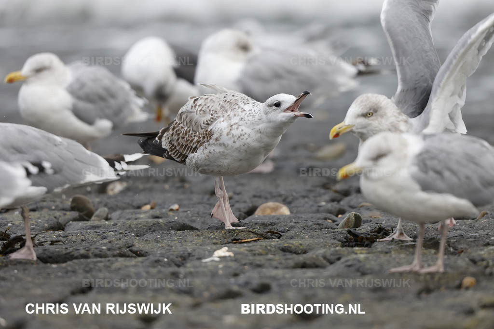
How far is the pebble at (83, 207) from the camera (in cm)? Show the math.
Edge pixels: (71, 199), (94, 212)
Actual size ≈ 26.5 cm
Size in pixels = √((94 − 71)² + (212 − 199)²) = 26 px
Focal length ≈ 1250 px
Depth = focal length × actual size / size in pixels = 1250 × 26.5 / 26 = 1274.0 cm
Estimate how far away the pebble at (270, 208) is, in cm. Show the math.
Edge pixels: (253, 213), (290, 212)
Actual size ≈ 35.3 cm
Size in pixels = √((290 − 253)² + (213 − 212)²) = 37 px
Depth = focal length × actual size / size in pixels = 1250 × 35.3 / 37 = 1192.6 cm
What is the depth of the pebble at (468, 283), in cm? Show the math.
Edge pixels: (461, 282), (476, 282)
Actual size ≈ 8.0 cm
Size in pixels = 476 − 461 = 15 px
Depth = focal length × actual size / size in pixels = 1250 × 8.0 / 15 = 666.7 cm
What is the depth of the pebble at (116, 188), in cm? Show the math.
Edge pixels: (105, 191), (127, 184)
Actual size ≈ 27.5 cm
Size in pixels = √((127 − 105)² + (191 − 184)²) = 23 px
Depth = focal length × actual size / size in pixels = 1250 × 27.5 / 23 = 1494.6 cm
